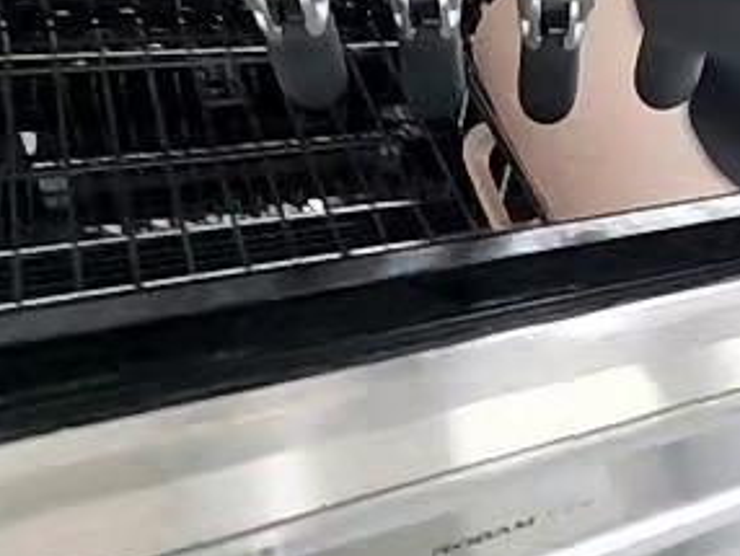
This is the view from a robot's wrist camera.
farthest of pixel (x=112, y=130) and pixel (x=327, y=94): Pixel (x=112, y=130).
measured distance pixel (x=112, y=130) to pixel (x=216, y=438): 27.0 centimetres.
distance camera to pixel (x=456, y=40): 18.6 centimetres.
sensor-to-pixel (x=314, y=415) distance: 18.0 centimetres.
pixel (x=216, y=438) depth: 17.7 centimetres.
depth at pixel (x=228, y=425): 17.5 centimetres.
